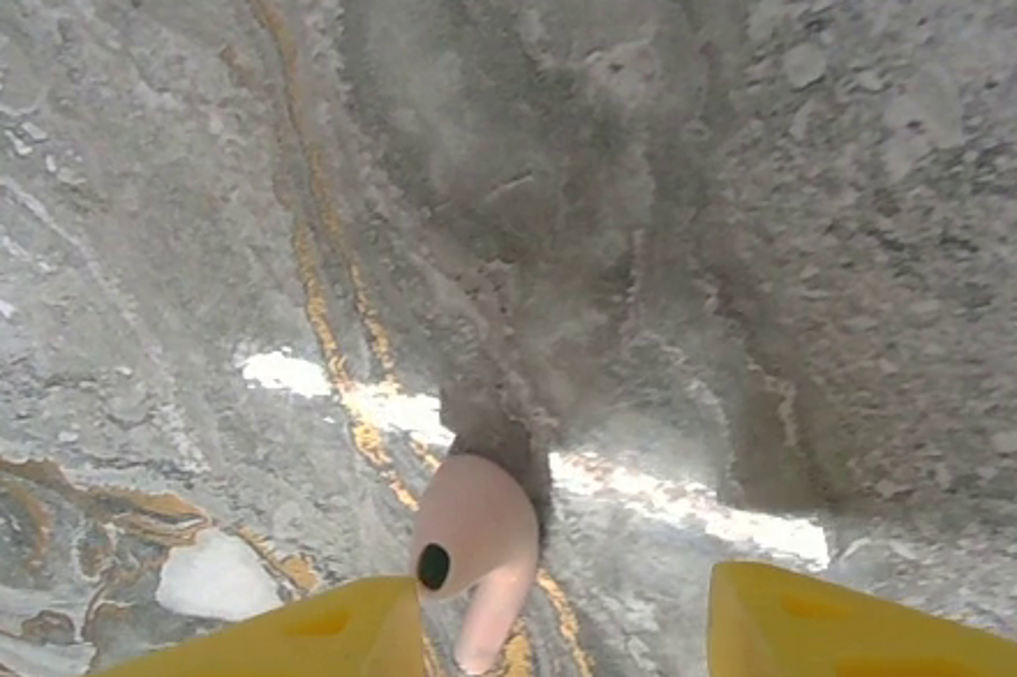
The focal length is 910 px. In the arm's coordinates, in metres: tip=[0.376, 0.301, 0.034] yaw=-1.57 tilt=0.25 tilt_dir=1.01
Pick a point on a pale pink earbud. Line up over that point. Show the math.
Pale pink earbud: pixel (474, 534)
Spot straight below the gripper: (591, 520)
Gap right in the picture ≈ -0.011 m
Gap up in the picture ≈ 0.005 m
Picture right, in the arm's axes = (cos(yaw), sin(yaw)) = (cos(-1.57), sin(-1.57)) = (0.001, -1.000)
Picture up, in the arm's axes = (-sin(yaw), cos(yaw)) = (1.000, 0.001)
Move = gap right × picture right + gap up × picture up = -0.011 × (0.001, -1.000) + 0.005 × (1.000, 0.001) = (0.005, 0.011) m
New position = tip + move = (0.376, 0.301) + (0.005, 0.011) = (0.381, 0.312) m
Length of the move = √(0.005² + 0.011²) = 0.012 m
Lined up before moving (within 0.02 m)? 0.012 < 0.02, so yes
